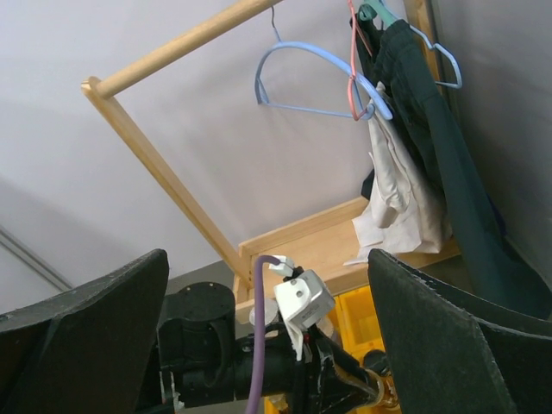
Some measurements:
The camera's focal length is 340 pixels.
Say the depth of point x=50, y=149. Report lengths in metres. 0.818 m
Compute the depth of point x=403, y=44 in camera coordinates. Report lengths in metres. 0.366 m
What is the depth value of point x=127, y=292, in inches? 4.1 in
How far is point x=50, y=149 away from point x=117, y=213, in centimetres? 22.5 cm
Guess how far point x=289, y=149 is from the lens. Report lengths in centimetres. 82.4 cm
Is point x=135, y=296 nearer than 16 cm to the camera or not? Yes
